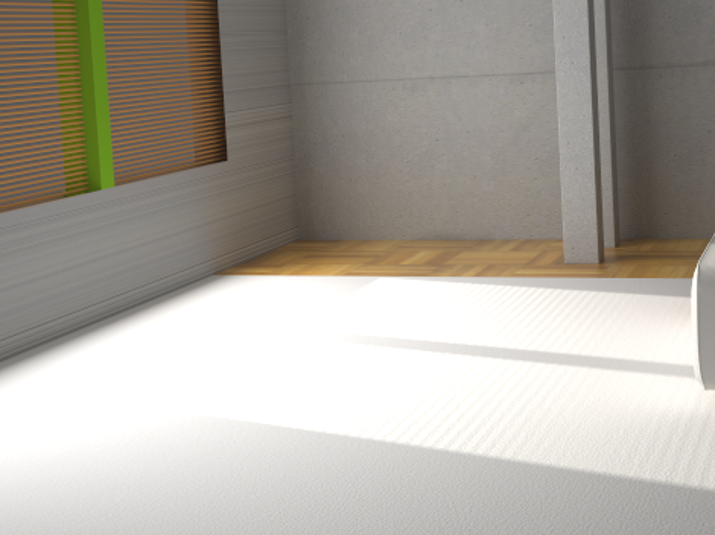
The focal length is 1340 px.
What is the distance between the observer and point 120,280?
23.3 ft

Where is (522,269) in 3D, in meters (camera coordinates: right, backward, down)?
(0.94, -7.74, 0.01)

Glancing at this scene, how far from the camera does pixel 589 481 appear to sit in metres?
4.08

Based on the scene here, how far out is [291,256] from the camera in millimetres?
8723

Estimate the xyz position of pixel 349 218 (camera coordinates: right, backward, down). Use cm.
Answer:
(-6, -927, -34)

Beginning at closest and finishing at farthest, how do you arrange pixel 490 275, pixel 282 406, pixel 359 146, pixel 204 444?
pixel 204 444, pixel 282 406, pixel 490 275, pixel 359 146

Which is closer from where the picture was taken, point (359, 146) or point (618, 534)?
point (618, 534)

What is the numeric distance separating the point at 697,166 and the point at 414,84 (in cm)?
192

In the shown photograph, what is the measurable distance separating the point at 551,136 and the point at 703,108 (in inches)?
38.3

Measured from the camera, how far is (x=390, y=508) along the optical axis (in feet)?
12.9

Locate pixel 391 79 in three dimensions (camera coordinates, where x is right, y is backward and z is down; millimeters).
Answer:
(231, -9002, -1267)

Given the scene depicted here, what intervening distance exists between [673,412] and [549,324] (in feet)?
5.09

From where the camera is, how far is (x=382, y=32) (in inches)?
353

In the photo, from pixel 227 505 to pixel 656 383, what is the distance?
188 cm

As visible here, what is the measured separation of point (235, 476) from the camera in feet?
14.1

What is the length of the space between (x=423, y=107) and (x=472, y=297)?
90.6 inches

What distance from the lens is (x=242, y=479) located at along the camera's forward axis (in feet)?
14.0

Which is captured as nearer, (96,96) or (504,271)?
(96,96)

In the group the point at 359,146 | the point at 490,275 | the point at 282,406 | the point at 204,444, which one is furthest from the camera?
the point at 359,146

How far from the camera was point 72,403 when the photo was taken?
5.30 m

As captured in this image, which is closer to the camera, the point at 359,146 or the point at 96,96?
the point at 96,96

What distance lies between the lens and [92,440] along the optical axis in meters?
4.79

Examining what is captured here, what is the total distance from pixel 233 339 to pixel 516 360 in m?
1.42
